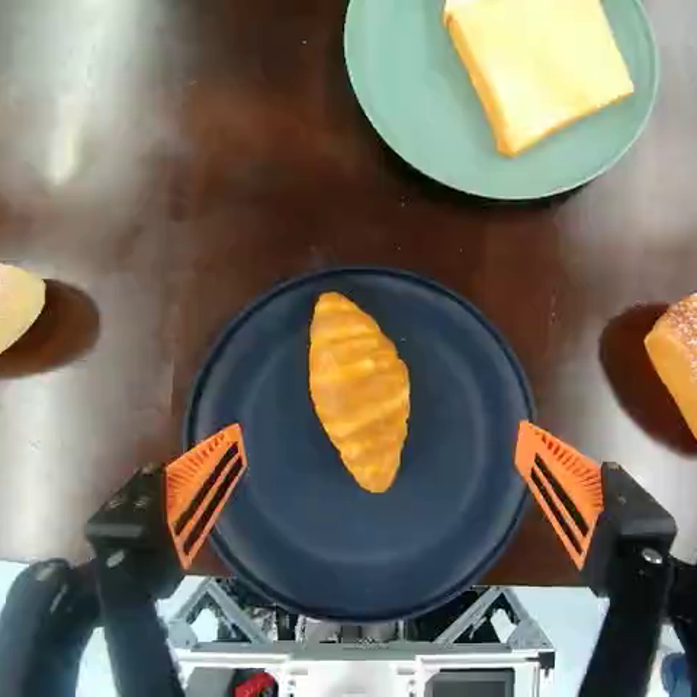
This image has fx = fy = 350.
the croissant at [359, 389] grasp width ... 7 centimetres.
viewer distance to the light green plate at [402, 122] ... 28 centimetres.
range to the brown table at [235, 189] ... 28 centimetres.
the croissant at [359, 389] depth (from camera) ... 23 centimetres.
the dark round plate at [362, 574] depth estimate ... 26 centimetres.
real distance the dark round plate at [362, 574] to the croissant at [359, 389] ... 15 centimetres.
